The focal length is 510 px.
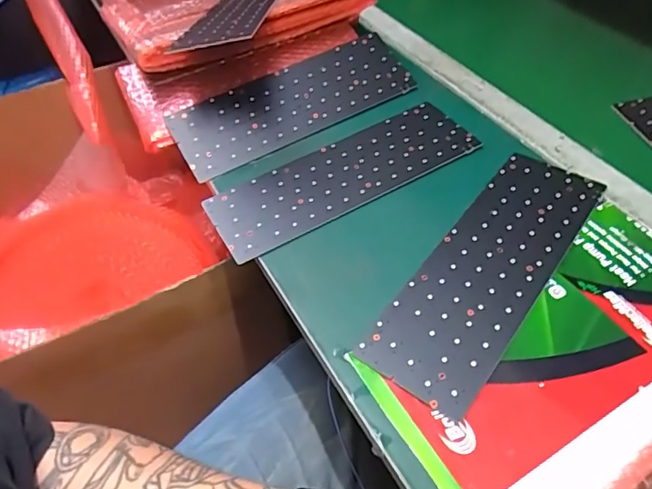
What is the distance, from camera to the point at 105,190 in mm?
1015

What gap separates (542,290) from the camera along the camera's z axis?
42.3 centimetres

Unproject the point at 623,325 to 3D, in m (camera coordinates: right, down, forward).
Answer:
(0.232, 0.063, 0.401)

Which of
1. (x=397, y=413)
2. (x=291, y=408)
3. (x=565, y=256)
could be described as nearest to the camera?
(x=397, y=413)

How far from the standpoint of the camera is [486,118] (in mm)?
574

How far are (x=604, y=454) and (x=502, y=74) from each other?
1.134 metres

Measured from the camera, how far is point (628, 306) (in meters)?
0.410

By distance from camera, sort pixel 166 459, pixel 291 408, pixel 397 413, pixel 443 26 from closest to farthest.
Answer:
pixel 166 459, pixel 397 413, pixel 291 408, pixel 443 26

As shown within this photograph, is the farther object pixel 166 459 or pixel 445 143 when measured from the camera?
pixel 445 143

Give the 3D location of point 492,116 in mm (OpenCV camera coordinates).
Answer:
(187, -145, 577)

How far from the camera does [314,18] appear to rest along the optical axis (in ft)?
2.048

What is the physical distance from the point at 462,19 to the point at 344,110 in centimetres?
69.6

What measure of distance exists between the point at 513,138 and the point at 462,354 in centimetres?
26.7

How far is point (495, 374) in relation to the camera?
1.244ft

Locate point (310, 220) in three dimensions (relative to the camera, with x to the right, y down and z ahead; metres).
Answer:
(-0.015, -0.023, 0.490)

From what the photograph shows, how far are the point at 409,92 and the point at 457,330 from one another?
32.3 cm

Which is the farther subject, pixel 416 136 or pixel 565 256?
pixel 416 136

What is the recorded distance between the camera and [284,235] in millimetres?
481

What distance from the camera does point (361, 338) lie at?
406 mm

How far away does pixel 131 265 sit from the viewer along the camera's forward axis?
0.893 m

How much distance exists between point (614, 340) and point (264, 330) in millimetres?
526

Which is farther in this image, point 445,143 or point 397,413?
point 445,143

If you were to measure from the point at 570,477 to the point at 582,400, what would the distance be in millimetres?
57
